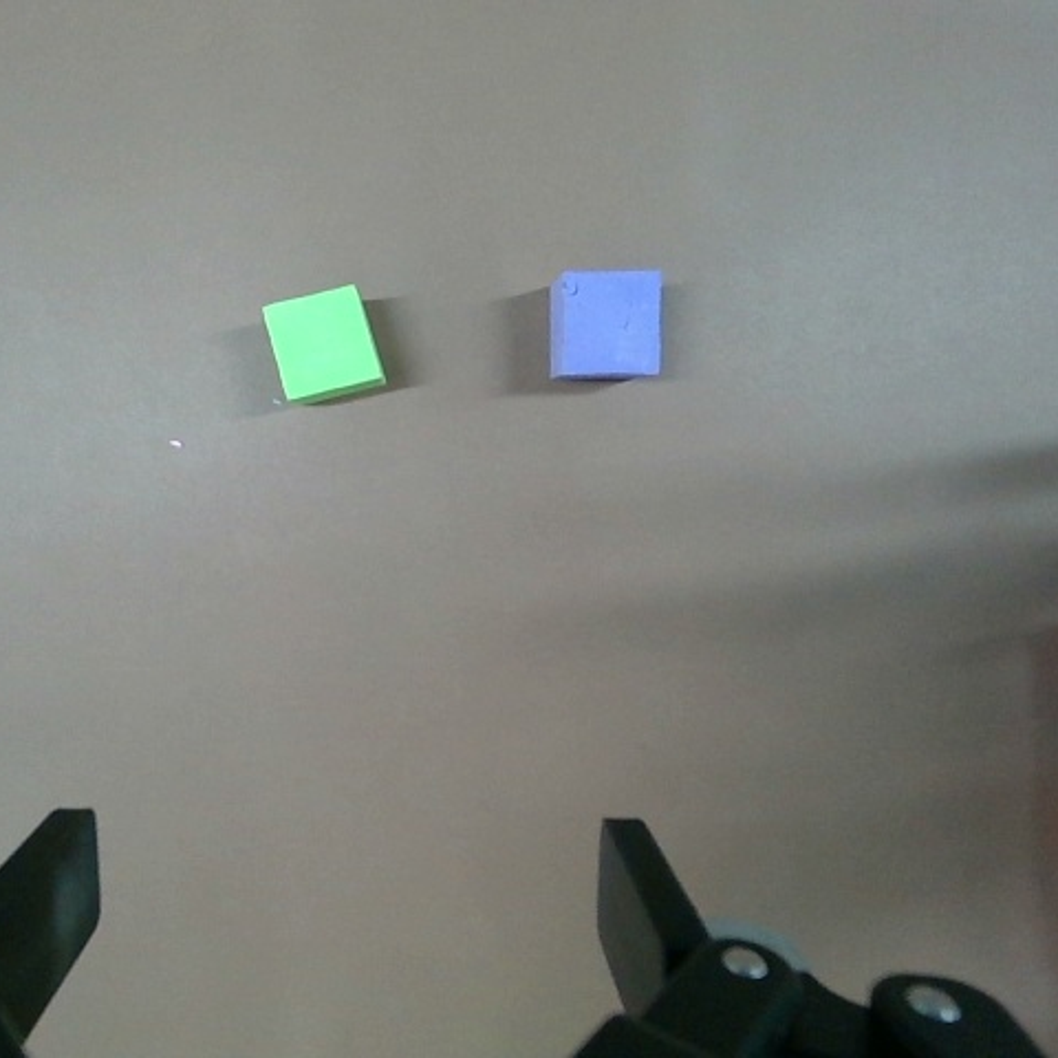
Operator: Pulling the green cube at [320, 336] toward the side edge of the photo it's closest to: right or left? Return JSON.
Robot: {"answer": "left"}
Operator: Which image half, left or right, should the arm drop a lid in so it is on the other side from the green cube at [320, 336]? Return JSON.
Robot: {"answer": "right"}
